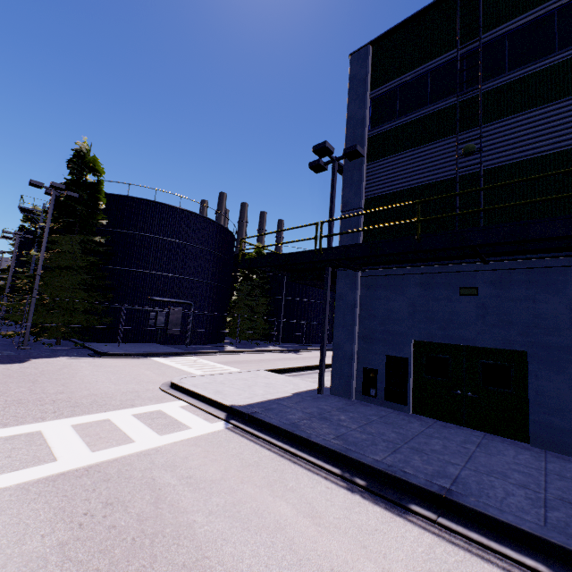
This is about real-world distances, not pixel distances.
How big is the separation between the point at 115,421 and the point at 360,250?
8.02 meters

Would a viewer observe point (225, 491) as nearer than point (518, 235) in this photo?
Yes

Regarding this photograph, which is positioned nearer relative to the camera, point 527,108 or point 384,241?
point 384,241

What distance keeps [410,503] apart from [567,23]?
1319cm

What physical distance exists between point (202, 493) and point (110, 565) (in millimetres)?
1606

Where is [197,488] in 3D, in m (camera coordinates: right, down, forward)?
(-1.50, 3.46, 4.89)

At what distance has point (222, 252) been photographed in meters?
30.1

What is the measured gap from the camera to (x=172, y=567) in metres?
3.34

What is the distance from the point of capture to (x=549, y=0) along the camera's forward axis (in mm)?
8508

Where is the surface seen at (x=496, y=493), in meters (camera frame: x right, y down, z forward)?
(3.67, 3.62, 4.98)

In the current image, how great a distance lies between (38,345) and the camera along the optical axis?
61.3 feet

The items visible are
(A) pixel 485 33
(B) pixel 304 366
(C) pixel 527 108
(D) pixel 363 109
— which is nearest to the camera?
(C) pixel 527 108

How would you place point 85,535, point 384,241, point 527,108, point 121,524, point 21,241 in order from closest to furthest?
point 85,535 → point 121,524 → point 384,241 → point 527,108 → point 21,241

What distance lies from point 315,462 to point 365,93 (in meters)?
13.7

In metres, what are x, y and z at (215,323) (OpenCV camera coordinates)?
(-7.18, 3.79, 29.25)

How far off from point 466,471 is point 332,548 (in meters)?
3.57

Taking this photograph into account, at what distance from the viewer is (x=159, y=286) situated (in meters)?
24.5

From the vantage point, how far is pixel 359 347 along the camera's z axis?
10898mm

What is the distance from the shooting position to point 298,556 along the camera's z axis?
363cm

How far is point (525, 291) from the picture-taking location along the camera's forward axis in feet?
25.9

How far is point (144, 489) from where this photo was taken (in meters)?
4.74

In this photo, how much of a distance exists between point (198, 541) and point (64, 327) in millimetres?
20135

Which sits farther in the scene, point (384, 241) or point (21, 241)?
point (21, 241)
